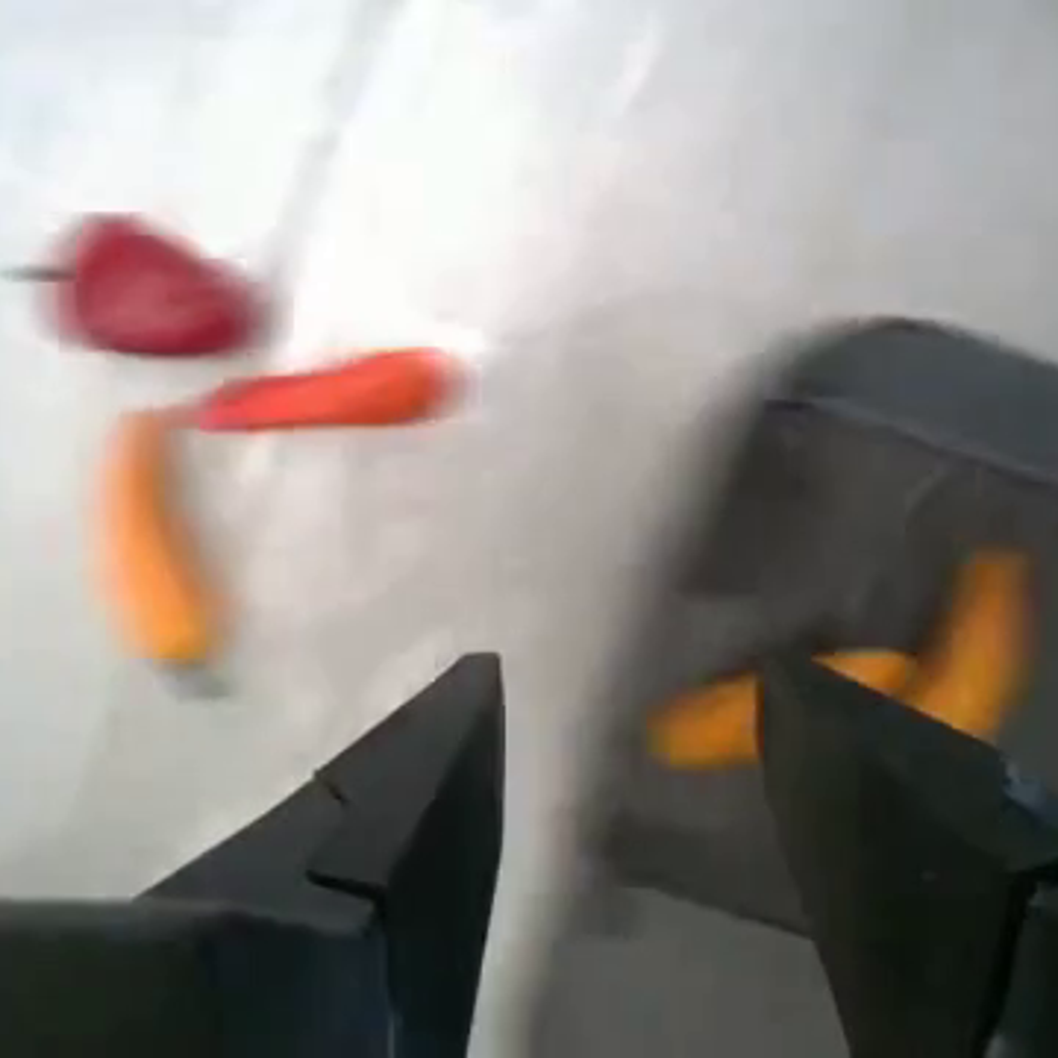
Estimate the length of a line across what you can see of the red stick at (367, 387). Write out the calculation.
Physical size ≈ 5.4 cm
Opposite edges: (209, 396), (461, 383)
Apparent size = sqrt((461 - 209)^2 + (396 - 383)^2) = 252 px
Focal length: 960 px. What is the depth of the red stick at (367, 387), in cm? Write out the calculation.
Depth = focal length * physical size / apparent size = 960 * 5.4 / 252 = 20.6 cm
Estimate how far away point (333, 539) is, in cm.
21.7
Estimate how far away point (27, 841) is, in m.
0.227
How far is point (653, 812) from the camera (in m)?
0.226
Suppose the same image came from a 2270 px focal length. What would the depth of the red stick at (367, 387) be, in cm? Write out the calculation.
Depth = focal length * physical size / apparent size = 2270 * 5.4 / 252 = 48.6 cm
